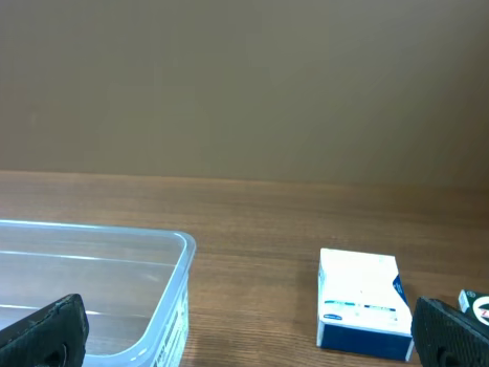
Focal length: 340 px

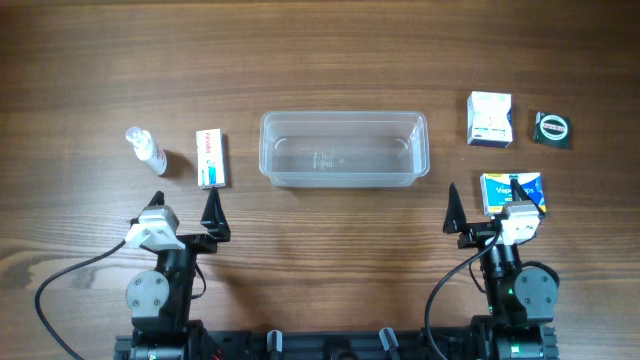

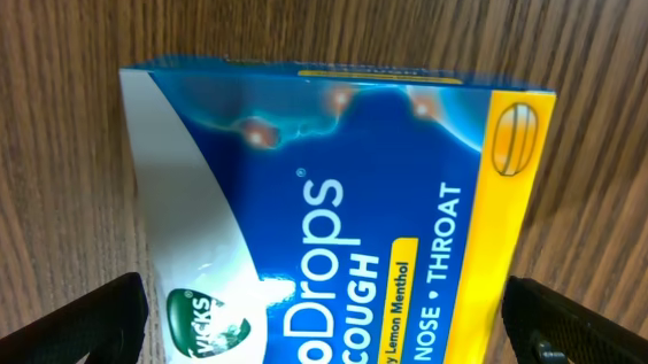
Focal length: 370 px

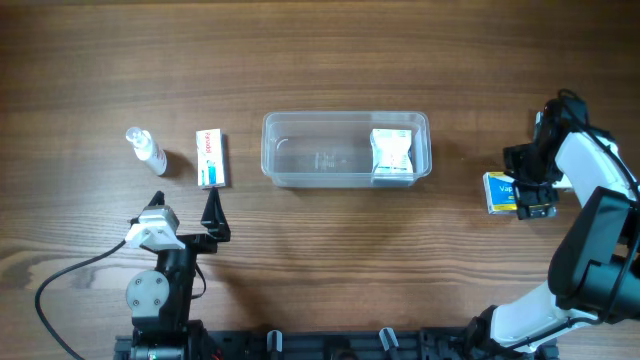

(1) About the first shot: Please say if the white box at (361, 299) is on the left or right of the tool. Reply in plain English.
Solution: Looks like right.
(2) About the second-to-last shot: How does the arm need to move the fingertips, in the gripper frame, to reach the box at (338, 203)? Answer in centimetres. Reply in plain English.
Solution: Head 0.1 centimeters right, 3.1 centimeters up and 0.7 centimeters back.
